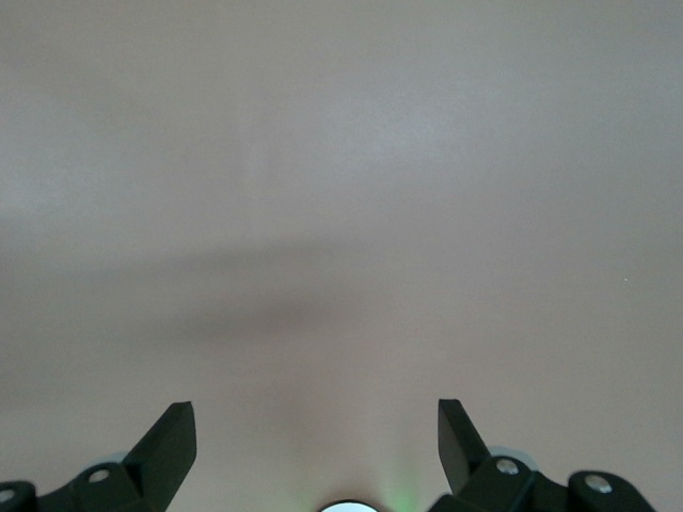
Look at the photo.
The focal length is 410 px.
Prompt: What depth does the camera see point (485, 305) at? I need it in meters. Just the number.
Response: 0.646

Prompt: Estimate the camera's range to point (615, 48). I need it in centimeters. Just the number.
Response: 57.3

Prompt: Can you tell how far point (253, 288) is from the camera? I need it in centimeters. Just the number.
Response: 64.5

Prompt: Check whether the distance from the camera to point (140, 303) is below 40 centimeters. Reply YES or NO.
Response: NO

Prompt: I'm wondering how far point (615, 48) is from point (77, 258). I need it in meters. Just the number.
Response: 0.849

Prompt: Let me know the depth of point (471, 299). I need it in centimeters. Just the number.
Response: 64.4

